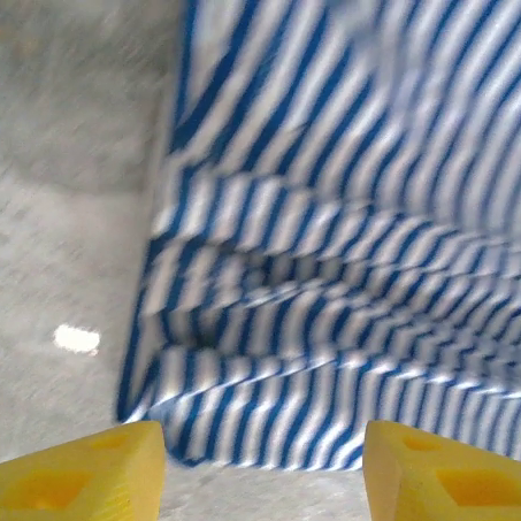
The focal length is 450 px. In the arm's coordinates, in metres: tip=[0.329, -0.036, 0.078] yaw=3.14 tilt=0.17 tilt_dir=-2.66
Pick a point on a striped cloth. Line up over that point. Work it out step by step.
Striped cloth: at (385, 244)
Going straight down, the gripper lands at: (235, 318)
Gap right in the image ≈ 0.050 m
Gap up in the image ≈ 0.022 m
Image right, in the arm's axes = (cos(yaw), sin(yaw)) = (cos(3.14), sin(3.14)) = (-1.000, 0.002)
Image up, in the arm's axes = (-sin(yaw), cos(yaw)) = (-0.002, -1.000)
Move = gap right · image right + gap up · image up = 0.050 · (-1.000, 0.002) + 0.022 · (-0.002, -1.000) = (-0.050, -0.022) m
Goal = tip + move = (0.329, -0.036) + (-0.050, -0.022) = (0.279, -0.058) m
Distance to move = √((-0.050)² + (-0.022)²) = 0.055 m
Lined up to begin with (within 0.02 m)? 0.055 ≥ 0.02, so no
